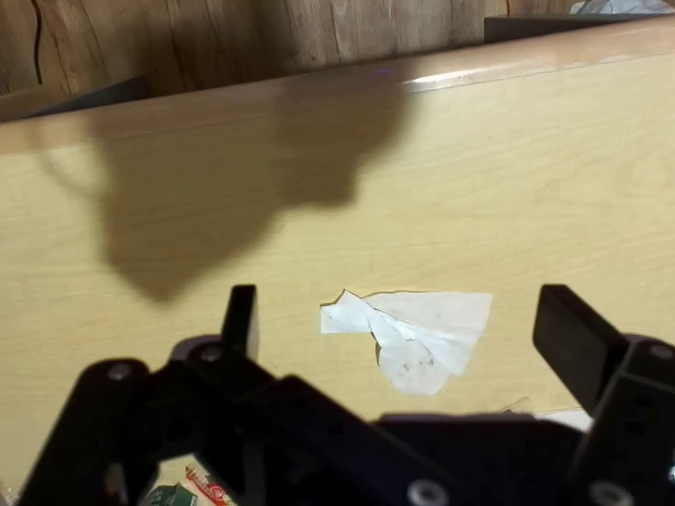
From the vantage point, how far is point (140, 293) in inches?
19.58

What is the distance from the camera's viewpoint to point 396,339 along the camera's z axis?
53.1 centimetres

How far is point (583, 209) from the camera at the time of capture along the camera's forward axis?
0.483 metres

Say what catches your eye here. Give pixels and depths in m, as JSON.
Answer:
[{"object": "wooden floor", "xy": [336, 29], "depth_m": 1.111}, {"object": "cloth", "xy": [434, 330], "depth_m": 0.531}]

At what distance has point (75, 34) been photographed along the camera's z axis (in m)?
1.086

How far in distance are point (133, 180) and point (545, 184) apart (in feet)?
1.198

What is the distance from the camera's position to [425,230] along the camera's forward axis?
0.484 metres

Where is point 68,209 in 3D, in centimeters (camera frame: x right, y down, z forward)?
(-24.5, -4.0, 45.5)

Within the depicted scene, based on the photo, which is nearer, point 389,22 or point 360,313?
point 360,313

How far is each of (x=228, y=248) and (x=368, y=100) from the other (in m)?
0.184

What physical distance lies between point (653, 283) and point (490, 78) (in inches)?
10.42

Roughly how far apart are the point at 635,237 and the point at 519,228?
108 mm

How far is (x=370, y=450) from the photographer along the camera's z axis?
0.258 feet

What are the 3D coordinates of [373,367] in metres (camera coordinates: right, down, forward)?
(0.037, 0.122, 0.549)

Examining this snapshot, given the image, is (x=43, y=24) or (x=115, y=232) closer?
(x=115, y=232)

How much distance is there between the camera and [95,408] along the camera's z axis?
0.093 m

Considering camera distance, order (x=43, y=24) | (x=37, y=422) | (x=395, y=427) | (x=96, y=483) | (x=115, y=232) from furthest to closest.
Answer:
(x=43, y=24)
(x=37, y=422)
(x=115, y=232)
(x=395, y=427)
(x=96, y=483)

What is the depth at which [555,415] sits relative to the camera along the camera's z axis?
590mm
